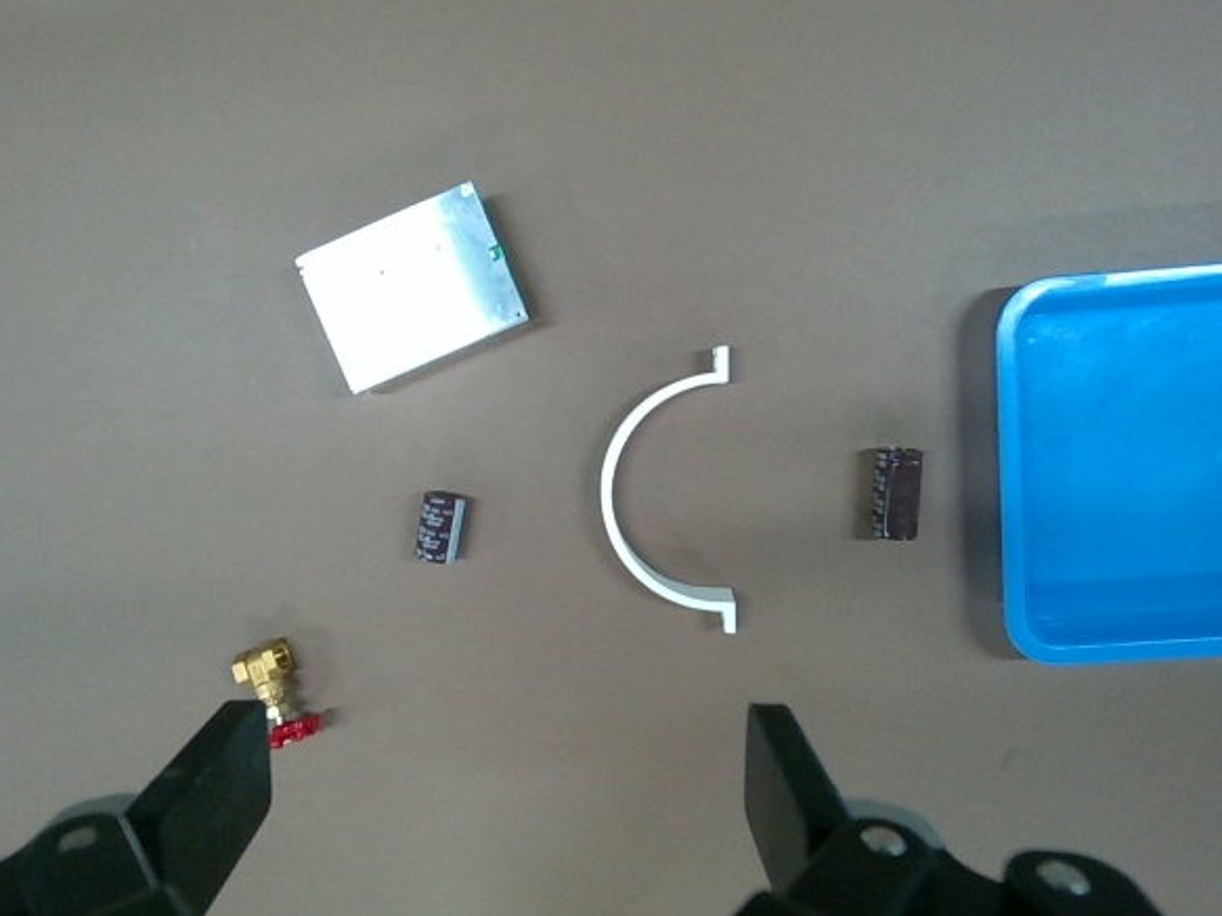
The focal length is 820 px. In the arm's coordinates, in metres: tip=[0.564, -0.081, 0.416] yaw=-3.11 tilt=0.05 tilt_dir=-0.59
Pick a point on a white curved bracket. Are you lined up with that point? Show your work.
White curved bracket: pixel (703, 598)
Going straight down, the gripper lands at: (569, 492)
Gap right in the image ≈ 0.093 m
Gap up in the image ≈ -0.073 m
Image right, in the arm's axes = (cos(yaw), sin(yaw)) = (cos(-3.11), sin(-3.11)) = (-1.000, -0.032)
Image up, in the arm's axes = (-sin(yaw), cos(yaw)) = (0.032, -1.000)
Move = gap right × image right + gap up × image up = 0.093 × (-1.000, -0.032) + (-0.073) × (0.032, -1.000) = (-0.095, 0.070) m
Target = tip + move = (0.564, -0.081) + (-0.095, 0.070) = (0.469, -0.011) m
Distance to move = √((-0.095)² + 0.070²) = 0.118 m
Lined up (within 0.02 m)? 0.118 ≥ 0.02, so no
